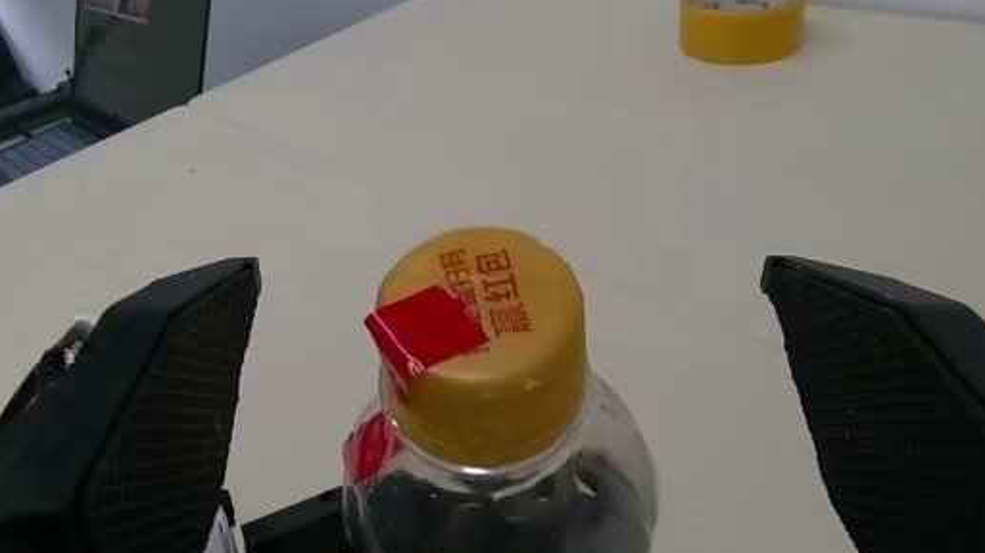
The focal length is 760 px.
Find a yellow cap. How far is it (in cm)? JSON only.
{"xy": [492, 406], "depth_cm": 10.0}
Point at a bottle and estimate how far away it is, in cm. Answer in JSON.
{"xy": [502, 505], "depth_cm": 11.5}
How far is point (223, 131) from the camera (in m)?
0.57
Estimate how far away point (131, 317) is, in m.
0.07
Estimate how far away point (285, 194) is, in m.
0.47
